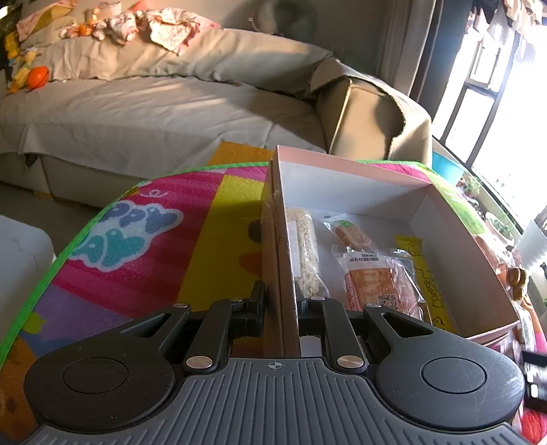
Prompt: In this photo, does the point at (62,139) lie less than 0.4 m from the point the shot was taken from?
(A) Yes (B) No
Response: B

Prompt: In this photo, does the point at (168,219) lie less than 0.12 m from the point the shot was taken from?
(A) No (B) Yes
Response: A

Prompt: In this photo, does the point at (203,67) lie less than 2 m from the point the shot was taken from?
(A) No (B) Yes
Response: B

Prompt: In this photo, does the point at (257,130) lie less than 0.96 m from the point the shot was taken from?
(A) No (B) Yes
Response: B

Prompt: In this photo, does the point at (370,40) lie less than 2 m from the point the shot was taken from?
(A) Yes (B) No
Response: A

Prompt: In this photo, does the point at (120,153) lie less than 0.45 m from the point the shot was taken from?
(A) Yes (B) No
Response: B

